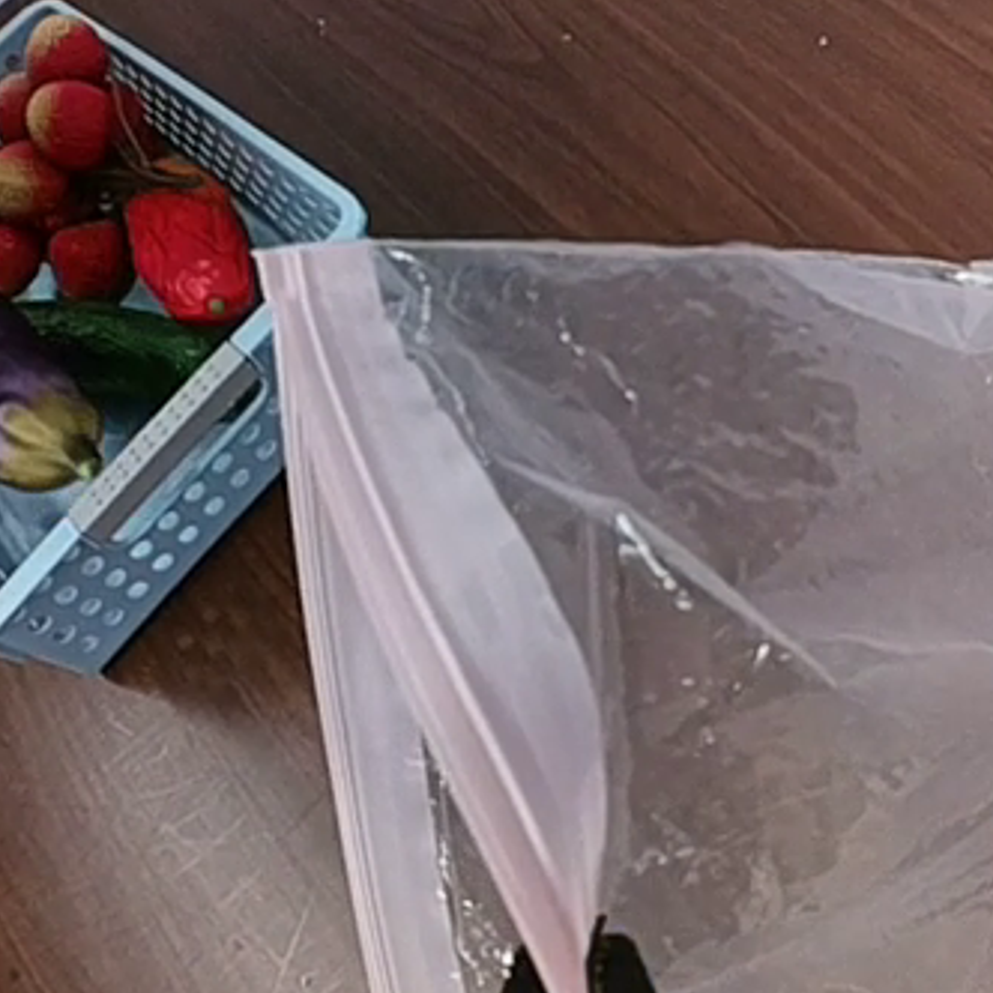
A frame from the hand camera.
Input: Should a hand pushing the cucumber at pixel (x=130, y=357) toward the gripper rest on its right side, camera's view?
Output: no
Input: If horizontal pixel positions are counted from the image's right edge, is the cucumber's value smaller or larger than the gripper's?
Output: larger
